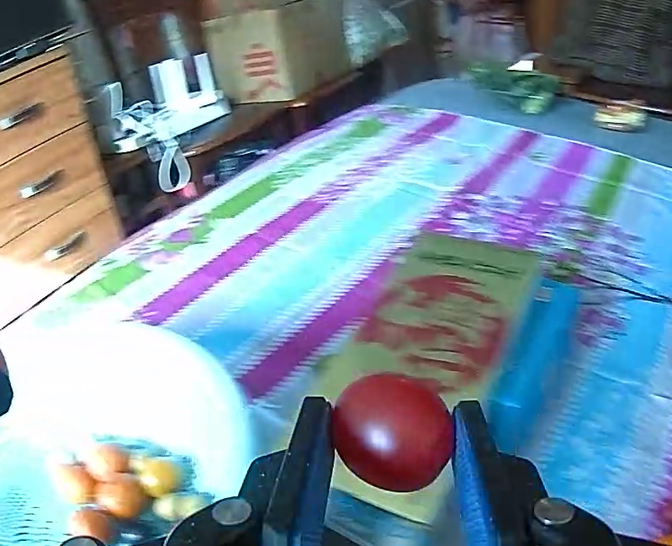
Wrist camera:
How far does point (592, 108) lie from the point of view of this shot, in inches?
I'd estimate 42.3 inches.
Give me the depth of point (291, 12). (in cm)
Roughly 155.1 centimeters from the viewpoint.
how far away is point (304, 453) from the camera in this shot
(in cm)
The camera is 9.8 centimeters from point (304, 453).
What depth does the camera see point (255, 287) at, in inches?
It's 25.6 inches away.
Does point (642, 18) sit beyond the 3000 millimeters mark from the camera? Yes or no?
no
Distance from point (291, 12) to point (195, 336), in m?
I'd say 1.340 meters.
